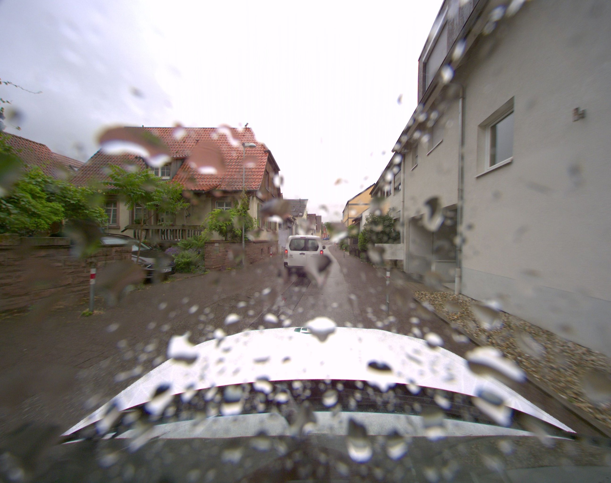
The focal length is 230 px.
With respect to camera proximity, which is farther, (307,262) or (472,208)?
(307,262)

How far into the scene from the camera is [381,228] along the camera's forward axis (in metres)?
12.7

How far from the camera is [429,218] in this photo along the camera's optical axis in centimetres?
1012

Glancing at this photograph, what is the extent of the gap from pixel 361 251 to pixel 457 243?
10095 millimetres

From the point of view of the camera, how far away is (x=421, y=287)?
24.7ft

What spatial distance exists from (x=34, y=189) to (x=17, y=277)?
12.7 feet

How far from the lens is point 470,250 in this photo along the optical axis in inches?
236

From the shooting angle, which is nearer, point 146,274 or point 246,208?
point 146,274

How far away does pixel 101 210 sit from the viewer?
892cm

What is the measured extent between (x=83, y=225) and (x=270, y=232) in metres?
10.6

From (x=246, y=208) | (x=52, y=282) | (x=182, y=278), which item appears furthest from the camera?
(x=246, y=208)

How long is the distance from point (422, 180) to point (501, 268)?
5.81 meters

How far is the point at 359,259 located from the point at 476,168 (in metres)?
12.8

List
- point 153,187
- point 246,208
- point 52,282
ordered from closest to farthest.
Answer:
point 52,282
point 153,187
point 246,208

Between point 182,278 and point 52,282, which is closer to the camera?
point 52,282

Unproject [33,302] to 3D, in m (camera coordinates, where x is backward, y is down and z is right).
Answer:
(-4.56, 1.24, -5.52)

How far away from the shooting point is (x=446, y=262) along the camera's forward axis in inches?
322

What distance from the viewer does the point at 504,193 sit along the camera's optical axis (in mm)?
4774

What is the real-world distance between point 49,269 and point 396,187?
15.3 m

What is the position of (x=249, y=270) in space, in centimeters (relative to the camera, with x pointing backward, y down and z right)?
(-1100, 143, -290)

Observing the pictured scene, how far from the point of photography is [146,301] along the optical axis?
542 centimetres

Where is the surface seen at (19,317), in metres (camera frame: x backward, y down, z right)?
(-4.29, 1.44, -5.45)

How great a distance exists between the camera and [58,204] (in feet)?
24.1
